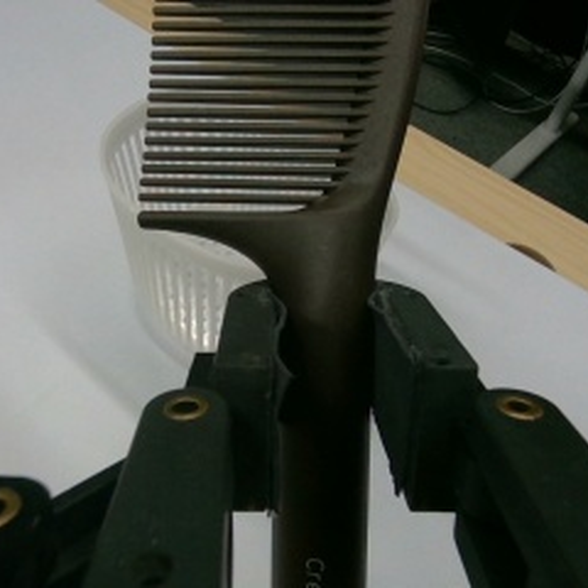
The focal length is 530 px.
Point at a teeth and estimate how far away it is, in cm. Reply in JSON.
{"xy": [265, 67], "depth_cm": 9.7}
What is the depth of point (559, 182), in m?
1.452
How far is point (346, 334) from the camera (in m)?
0.094
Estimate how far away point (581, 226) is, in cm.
41.3
